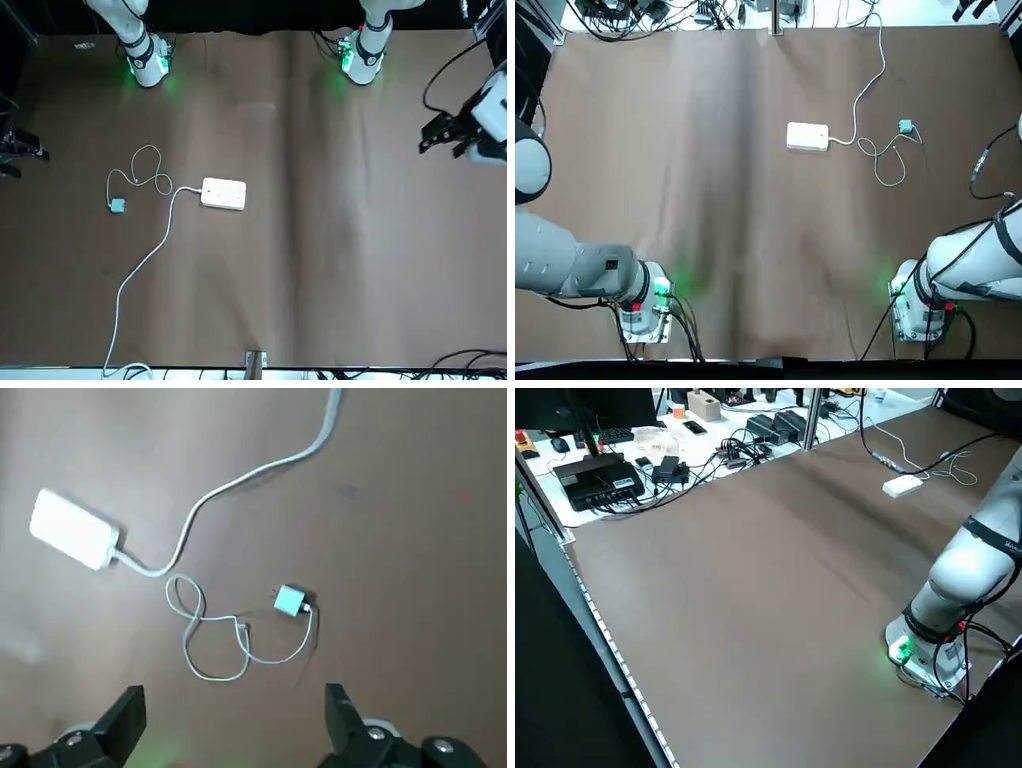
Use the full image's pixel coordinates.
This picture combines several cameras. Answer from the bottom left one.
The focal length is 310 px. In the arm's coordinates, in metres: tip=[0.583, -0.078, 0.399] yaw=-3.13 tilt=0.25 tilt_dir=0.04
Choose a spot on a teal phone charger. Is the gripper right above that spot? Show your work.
Teal phone charger: at (291, 601)
Where the gripper would land: (307, 583)
Gap right in the image ≈ -0.023 m
Gap up in the image ≈ -0.029 m
Image right, in the arm's axes = (cos(yaw), sin(yaw)) = (cos(-3.13), sin(-3.13)) = (-1.000, -0.012)
Image up, in the arm's axes = (-sin(yaw), cos(yaw)) = (0.012, -1.000)
Move = gap right * image right + gap up * image up = -0.023 * (-1.000, -0.012) + (-0.029) * (0.012, -1.000) = (0.023, 0.029) m
Goal = tip + move = (0.583, -0.078) + (0.023, 0.029) = (0.606, -0.049) m
Length of the move = sqrt(0.023^2 + 0.029^2) = 0.037 m
Lined up (within 0.02 m)? 0.037 >= 0.02, so no
